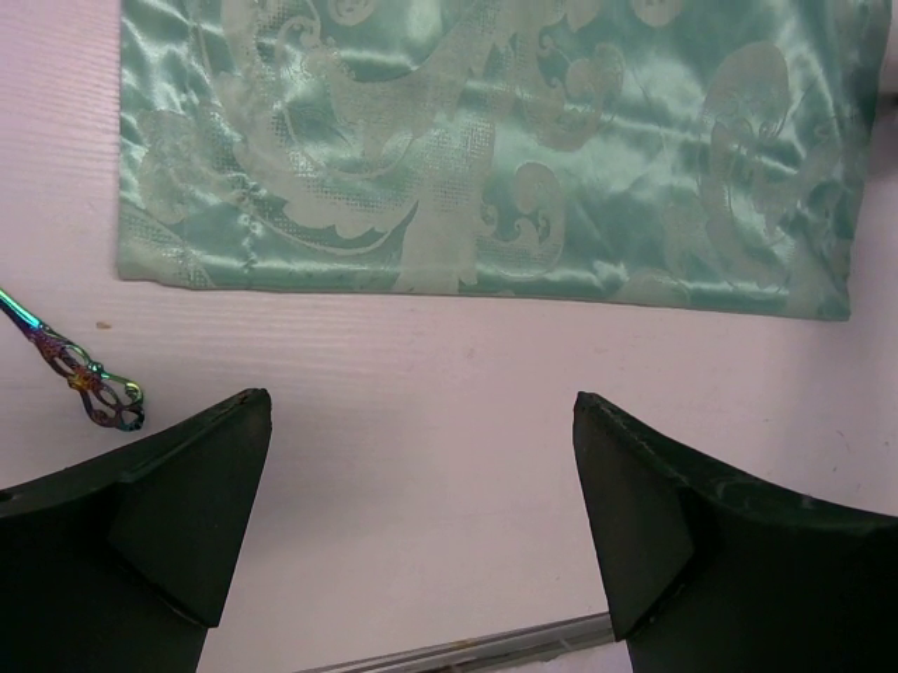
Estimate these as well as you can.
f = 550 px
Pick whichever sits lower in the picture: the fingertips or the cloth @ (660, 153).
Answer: The fingertips.
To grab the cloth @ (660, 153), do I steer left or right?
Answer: Right.
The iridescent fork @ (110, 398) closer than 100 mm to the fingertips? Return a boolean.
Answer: False
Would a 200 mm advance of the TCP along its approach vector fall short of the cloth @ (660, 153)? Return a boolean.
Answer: True
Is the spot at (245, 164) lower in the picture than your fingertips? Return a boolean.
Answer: False.
